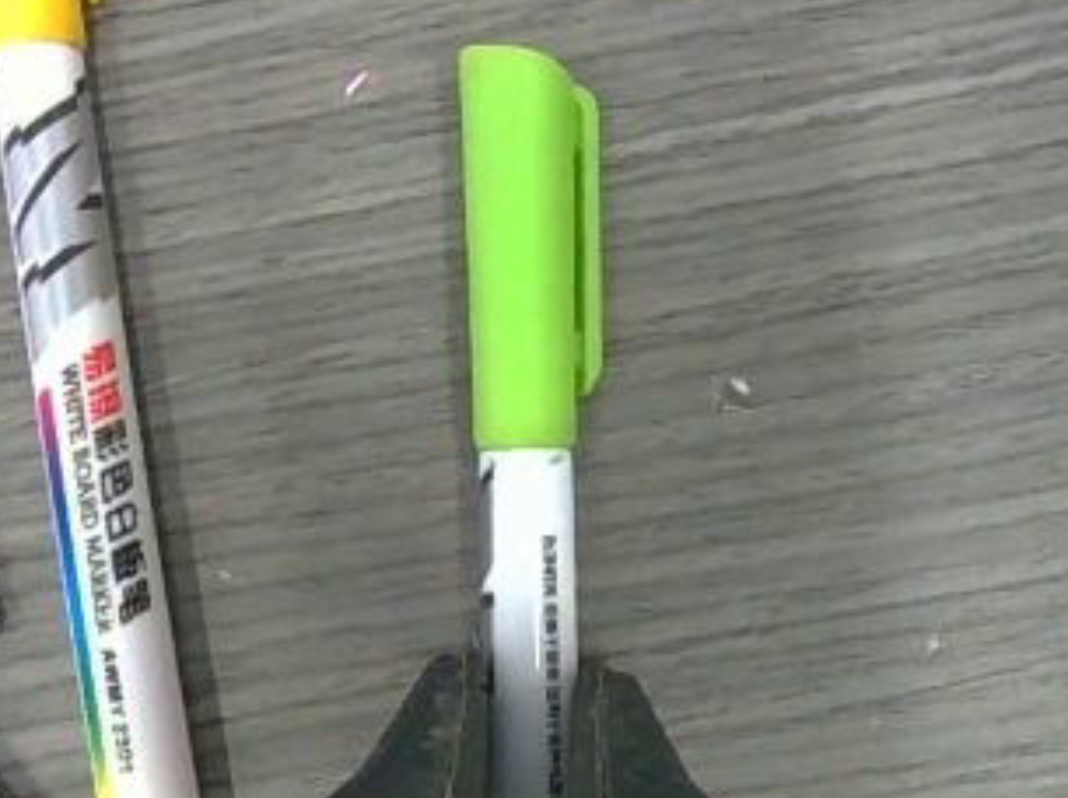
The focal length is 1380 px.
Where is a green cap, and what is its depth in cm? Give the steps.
Position in the image: (526, 117)
Edge pixels: (526, 52), (542, 447)
Size in pixels = √((542 - 526)² + (447 - 52)²) = 395 px
Real size ≈ 4.0 cm
Depth = focal length · real size / size in pixels = 1380 · 4.0 / 395 = 14.0 cm
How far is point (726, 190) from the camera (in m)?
0.150
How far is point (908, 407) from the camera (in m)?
0.150
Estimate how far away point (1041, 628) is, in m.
0.150
